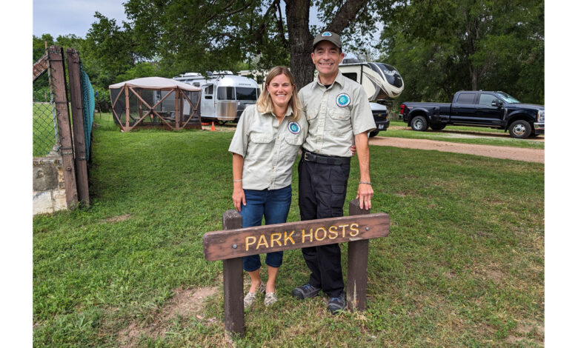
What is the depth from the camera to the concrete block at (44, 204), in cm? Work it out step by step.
Edge pixels: (42, 191), (42, 214)
True size across the view: about 27.6 cm
Size in pixels = 214 - 191 = 23 px
Focal length: about 360 px
Depth = focal length * true size / size in pixels = 360 * 27.6 / 23 = 432.0 cm
